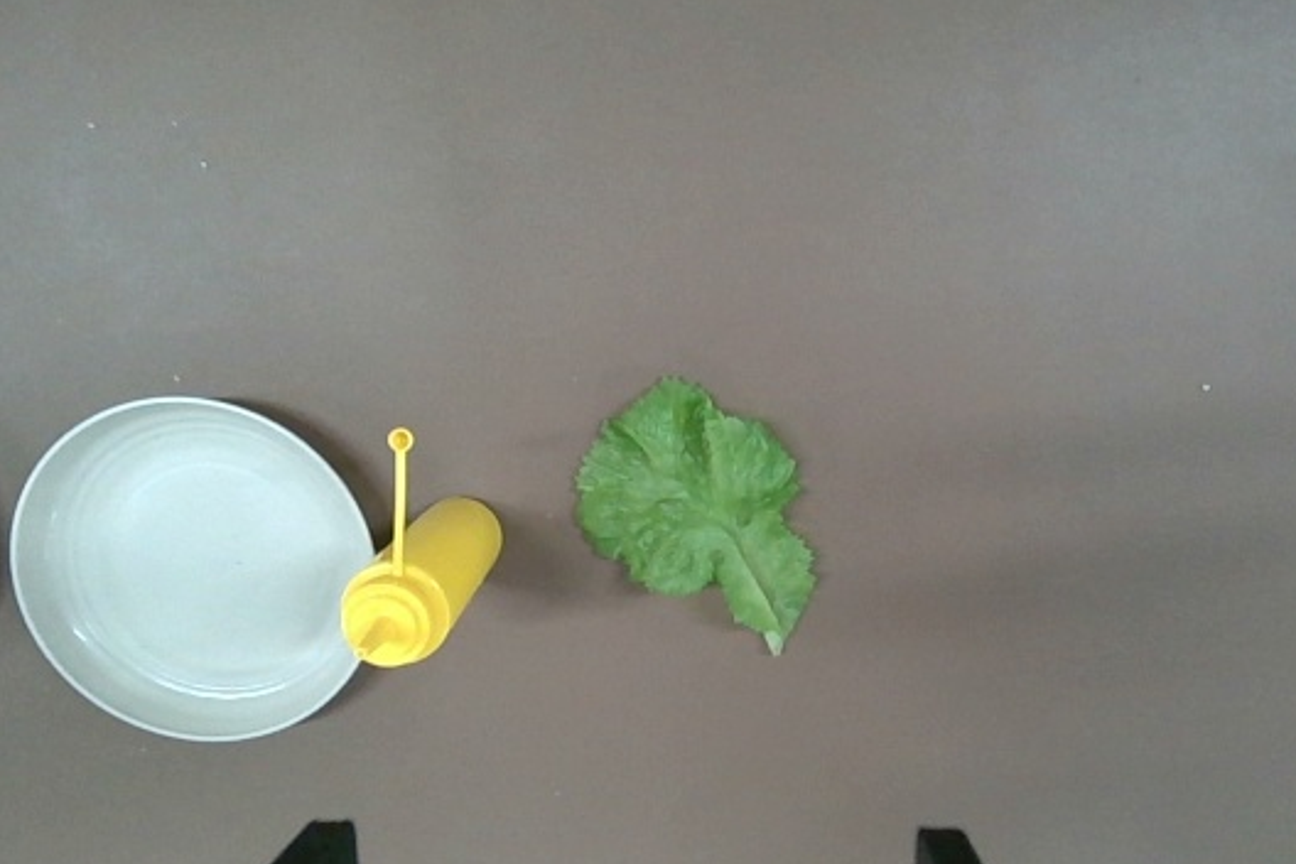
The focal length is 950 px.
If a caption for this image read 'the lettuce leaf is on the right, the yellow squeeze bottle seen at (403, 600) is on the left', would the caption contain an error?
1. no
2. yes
1. no
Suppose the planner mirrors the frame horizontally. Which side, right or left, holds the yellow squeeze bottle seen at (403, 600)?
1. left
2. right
2. right
